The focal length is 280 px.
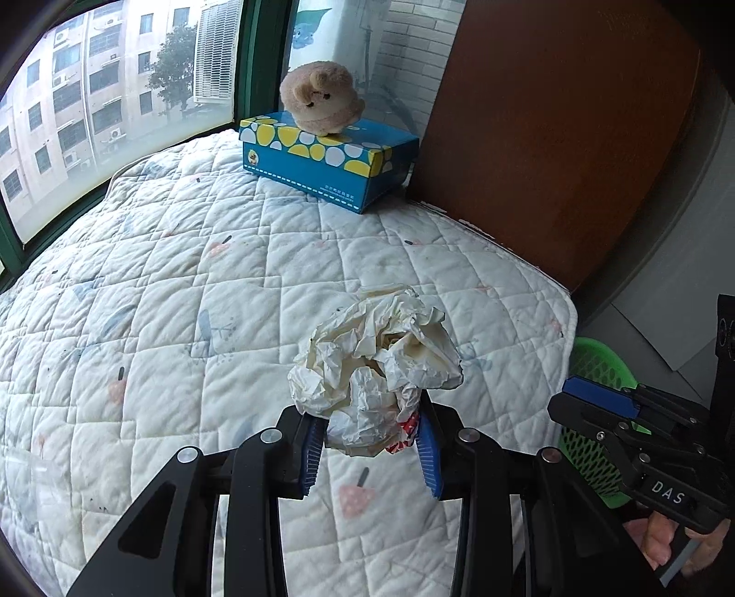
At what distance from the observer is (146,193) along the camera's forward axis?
0.318m

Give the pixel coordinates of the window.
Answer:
(69, 115)

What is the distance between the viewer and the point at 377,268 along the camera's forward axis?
0.956 ft

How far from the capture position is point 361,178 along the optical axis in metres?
0.299

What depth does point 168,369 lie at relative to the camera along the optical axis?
0.186m

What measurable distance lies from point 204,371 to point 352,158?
0.263 meters

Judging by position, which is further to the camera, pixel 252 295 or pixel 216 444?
pixel 252 295

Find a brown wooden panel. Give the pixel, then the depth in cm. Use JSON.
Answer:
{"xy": [551, 138], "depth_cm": 23.6}

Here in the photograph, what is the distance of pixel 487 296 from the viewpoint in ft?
0.967

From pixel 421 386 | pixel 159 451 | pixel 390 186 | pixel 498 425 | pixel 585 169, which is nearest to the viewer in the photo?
pixel 421 386

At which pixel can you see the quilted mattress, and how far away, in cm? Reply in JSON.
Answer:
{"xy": [184, 276], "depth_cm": 24.5}

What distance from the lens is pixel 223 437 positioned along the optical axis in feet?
0.549

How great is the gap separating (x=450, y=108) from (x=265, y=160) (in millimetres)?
263

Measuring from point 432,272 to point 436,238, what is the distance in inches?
2.62

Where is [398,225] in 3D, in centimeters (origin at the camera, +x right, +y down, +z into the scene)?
(3.9, -10.9, 34.4)

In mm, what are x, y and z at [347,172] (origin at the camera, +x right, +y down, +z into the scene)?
(-23, -163, 302)

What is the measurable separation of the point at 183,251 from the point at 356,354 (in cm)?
27.6

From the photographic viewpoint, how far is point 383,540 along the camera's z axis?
143 mm

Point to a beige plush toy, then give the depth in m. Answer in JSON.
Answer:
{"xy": [319, 99], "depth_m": 0.228}

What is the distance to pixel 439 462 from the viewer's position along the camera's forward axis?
71 millimetres

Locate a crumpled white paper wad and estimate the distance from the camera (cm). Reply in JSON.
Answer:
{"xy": [377, 363], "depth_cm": 9.2}

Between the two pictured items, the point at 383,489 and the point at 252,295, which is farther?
the point at 252,295
